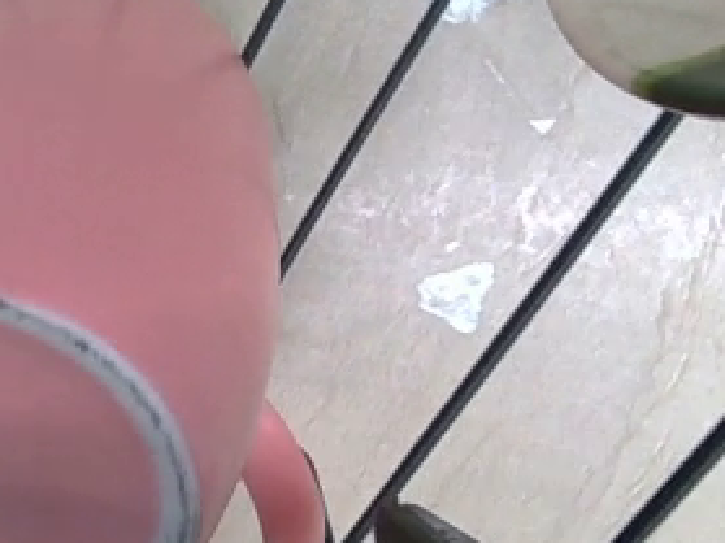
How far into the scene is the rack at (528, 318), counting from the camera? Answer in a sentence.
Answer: From the viewpoint of this photo, the rack at (528, 318) is 27.1 cm away.
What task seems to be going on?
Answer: Possibly handling a pink mug on a rack
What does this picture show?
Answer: A close-up of a pink mug-like object with a handle beside dark parallel rods, with a pale, marked surface beneath and part of a rounded object with a green area at the top right.
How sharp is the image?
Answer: Somewhat soft and blurry
